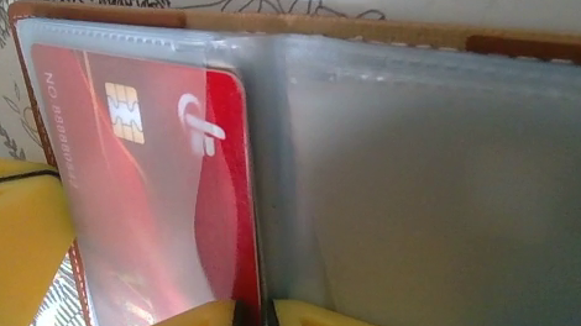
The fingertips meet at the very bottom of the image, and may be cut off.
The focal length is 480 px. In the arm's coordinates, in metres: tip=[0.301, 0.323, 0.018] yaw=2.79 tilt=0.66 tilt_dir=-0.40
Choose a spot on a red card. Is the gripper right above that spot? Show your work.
Red card: pixel (161, 199)
Going straight down, the gripper lands at: (255, 320)
Error right in the image ≈ -0.034 m
Error up in the image ≈ 0.011 m
Image right, in the arm's axes = (cos(yaw), sin(yaw)) = (cos(2.79), sin(2.79)) = (-0.939, 0.344)
Image up, in the arm's axes = (-sin(yaw), cos(yaw)) = (-0.344, -0.939)
Move = error right * image right + error up * image up = -0.034 * (-0.939, 0.344) + 0.011 * (-0.344, -0.939) = (0.028, -0.022) m
New position = tip + move = (0.301, 0.323) + (0.028, -0.022) = (0.329, 0.301) m
Distance to move = sqrt(0.028^2 + (-0.022)^2) = 0.036 m
Lined up (within 0.02 m)? 0.036 >= 0.02, so no
